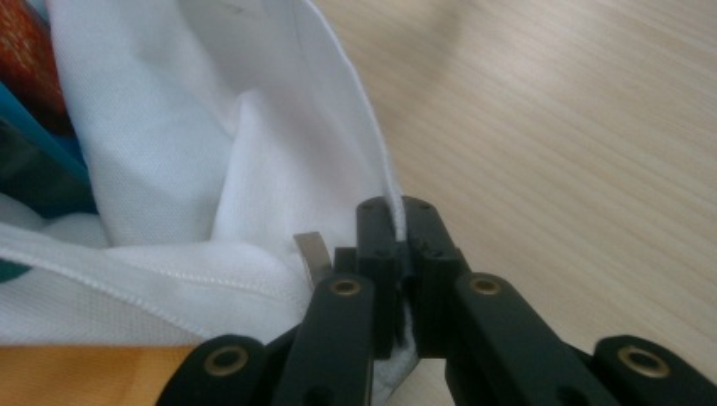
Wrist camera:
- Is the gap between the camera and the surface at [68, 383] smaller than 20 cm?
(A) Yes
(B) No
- (A) Yes
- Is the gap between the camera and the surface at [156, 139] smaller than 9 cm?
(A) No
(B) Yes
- (A) No
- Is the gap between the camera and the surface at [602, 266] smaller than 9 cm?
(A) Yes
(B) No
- (B) No
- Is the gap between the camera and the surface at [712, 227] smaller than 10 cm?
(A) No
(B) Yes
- (A) No
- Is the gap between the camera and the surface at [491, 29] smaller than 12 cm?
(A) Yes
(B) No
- (B) No
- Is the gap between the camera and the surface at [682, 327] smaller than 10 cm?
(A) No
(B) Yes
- (A) No
